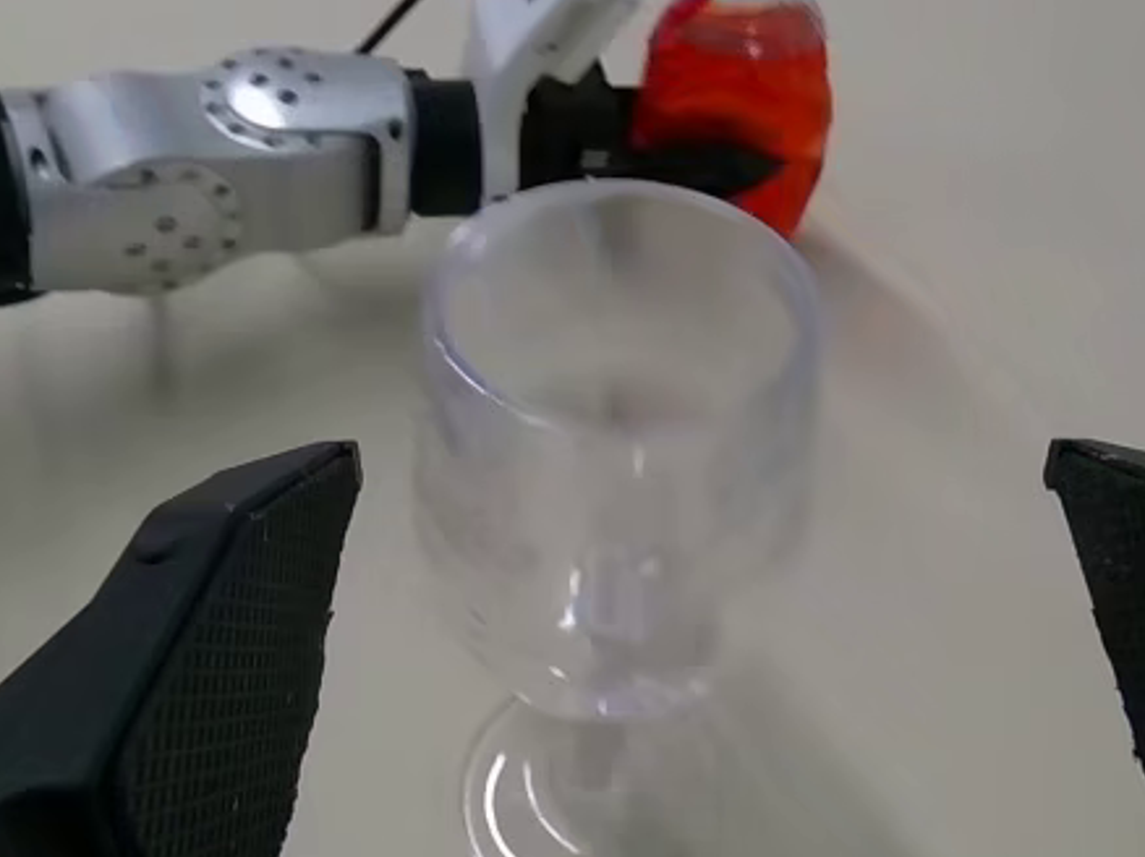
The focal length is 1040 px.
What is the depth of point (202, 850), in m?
0.067
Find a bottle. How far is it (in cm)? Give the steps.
Position in the image: (735, 53)
Endpoints: (655, 30), (826, 67)
Size in pixels = sqrt((826 - 655)^2 + (67 - 30)^2) = 175 px
Real size ≈ 6.5 cm
Distance = focal length * real size / size in pixels = 1040 * 6.5 / 175 = 38.6 cm
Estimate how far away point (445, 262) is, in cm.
16.7
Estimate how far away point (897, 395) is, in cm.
38.8
